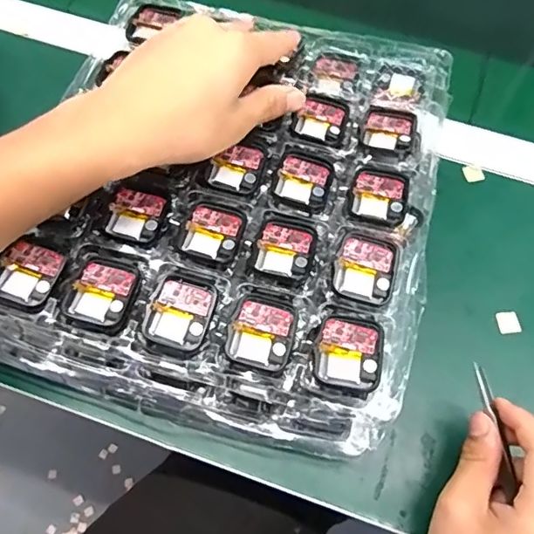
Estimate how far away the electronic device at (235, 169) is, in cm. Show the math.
Edge pixels: (211, 160), (261, 173)
True size ≈ 3.5 cm
Apparent size = √((261 − 211)² + (173 − 160)²) = 52 px
Focal length ≈ 500 px
Distance = focal length × true size ÷ apparent size = 500 × 3.5 ÷ 52 = 33.7 cm
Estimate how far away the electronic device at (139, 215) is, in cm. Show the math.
Edge pixels: (109, 205), (162, 220)
True size ≈ 3.6 cm
Apparent size = √((162 − 109)² + (220 − 205)²) = 55 px
Distance = focal length × true size ÷ apparent size = 500 × 3.6 ÷ 55 = 32.7 cm
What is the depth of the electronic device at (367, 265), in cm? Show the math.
Edge pixels: (374, 239), (357, 300)
True size ≈ 3.9 cm
Apparent size = √((374 − 357)² + (300 − 239)²) = 63 px
Distance = focal length × true size ÷ apparent size = 500 × 3.9 ÷ 63 = 31.0 cm
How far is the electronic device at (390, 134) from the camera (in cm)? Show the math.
Edge pixels: (361, 127), (414, 136)
True size ≈ 3.8 cm
Apparent size = √((414 − 361)² + (136 − 127)²) = 54 px
Distance = focal length × true size ÷ apparent size = 500 × 3.8 ÷ 54 = 35.2 cm
